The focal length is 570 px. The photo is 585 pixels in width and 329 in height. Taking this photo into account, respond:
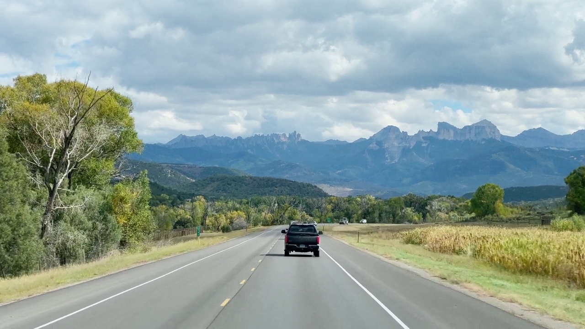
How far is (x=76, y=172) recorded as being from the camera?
150 ft

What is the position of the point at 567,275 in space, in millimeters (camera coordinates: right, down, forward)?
(10212, 4134, 21156)

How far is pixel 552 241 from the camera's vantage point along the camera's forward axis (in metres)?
29.5

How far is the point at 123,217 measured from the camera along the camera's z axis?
4734 cm

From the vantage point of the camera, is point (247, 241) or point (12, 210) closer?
point (12, 210)

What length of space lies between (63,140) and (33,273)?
35.6 ft

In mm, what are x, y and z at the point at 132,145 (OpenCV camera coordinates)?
(-12849, -1526, 45812)

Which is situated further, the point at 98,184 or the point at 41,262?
the point at 98,184

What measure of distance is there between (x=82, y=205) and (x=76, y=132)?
4.93 m

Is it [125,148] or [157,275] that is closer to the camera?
[157,275]

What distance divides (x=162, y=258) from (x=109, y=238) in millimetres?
13495

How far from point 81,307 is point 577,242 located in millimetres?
22894

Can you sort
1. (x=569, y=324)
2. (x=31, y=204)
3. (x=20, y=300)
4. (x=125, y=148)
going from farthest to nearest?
(x=125, y=148) → (x=31, y=204) → (x=20, y=300) → (x=569, y=324)

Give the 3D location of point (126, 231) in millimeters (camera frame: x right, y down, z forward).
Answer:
(-14312, 5807, 49062)

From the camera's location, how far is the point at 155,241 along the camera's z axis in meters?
73.9

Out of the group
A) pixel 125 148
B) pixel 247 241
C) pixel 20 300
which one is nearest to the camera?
pixel 20 300

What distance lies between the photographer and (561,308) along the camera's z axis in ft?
44.3

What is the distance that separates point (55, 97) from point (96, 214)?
9433 mm

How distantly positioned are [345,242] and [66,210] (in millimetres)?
25493

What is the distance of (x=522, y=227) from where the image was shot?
224 ft

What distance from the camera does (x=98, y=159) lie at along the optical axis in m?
45.2

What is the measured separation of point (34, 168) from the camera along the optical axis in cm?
4134

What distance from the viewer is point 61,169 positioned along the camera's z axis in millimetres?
40344
